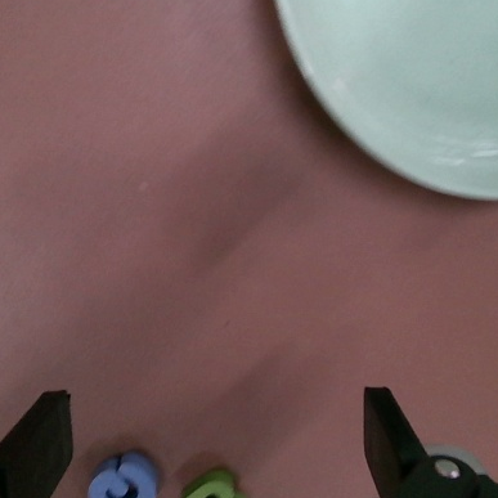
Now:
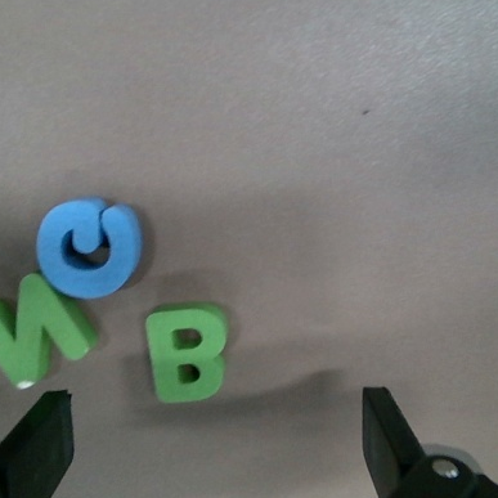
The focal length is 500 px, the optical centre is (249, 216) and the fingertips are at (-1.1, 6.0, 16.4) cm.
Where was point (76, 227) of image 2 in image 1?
[109, 486]
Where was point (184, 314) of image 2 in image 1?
[201, 490]
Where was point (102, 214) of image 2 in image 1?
[118, 469]
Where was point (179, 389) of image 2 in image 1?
out of view
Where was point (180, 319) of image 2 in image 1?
[200, 493]
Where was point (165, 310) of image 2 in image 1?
[188, 494]
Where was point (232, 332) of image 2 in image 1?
[234, 477]
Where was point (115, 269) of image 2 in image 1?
[146, 493]
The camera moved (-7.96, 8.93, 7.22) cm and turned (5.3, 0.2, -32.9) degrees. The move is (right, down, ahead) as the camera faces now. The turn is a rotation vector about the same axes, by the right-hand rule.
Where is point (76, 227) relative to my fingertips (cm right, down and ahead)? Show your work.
Match in image 1: (109, 486)
Lens distortion: small
With the camera's turn undone = (109, 486) rotated by (-5.3, -0.2, 32.9) degrees = (-43, 418)
Disparity in y = 418 − 227 = 191 px
Pixels from centre = 418 − 216 = 202 px
Depth = (focal length × move down − pixels from centre × move ahead) / disparity = (500 × 8.93 − 202 × 7.22) / 191 = (4465 − 1458.44) / 191 = 3006.56 / 191 = 15.7 cm
Right of the camera = (x − centre x) × depth / focal length = (76 − 249) × 15.7 / 500 = -5.4 cm
Down from the camera = (y − centre y) × depth / focal length = (227 − 216) × 15.7 / 500 = 0.3 cm
Offset = (right, down, depth) − fingertips = (-5.4, 0.3, 15.7) − (-1.1, 6.0, 16.4) = (-4.3, -5.7, -0.7) cm
Between the fingers? no
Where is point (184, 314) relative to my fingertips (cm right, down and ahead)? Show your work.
Match in image 1: (201, 490)
Lens distortion: small
With the camera's turn undone = (201, 490) rotated by (-5.3, -0.2, 32.9) degrees = (35, 475)
Disparity in y = 475 − 314 = 161 px
Pixels from centre = 475 − 216 = 259 px
Depth = (focal length × move down − pixels from centre × move ahead) / disparity = (500 × 8.93 − 259 × 7.22) / 161 = (4465 − 1869.98) / 161 = 2595.02 / 161 = 16.1 cm
Right of the camera = (x − centre x) × depth / focal length = (184 − 249) × 16.1 / 500 = -2.1 cm
Down from the camera = (y − centre y) × depth / focal length = (314 − 216) × 16.1 / 500 = 3.2 cm
Offset = (right, down, depth) − fingertips = (-2.1, 3.2, 16.1) − (-1.1, 6.0, 16.4) = (-1.0, -2.8, -0.3) cm
Between the fingers? no
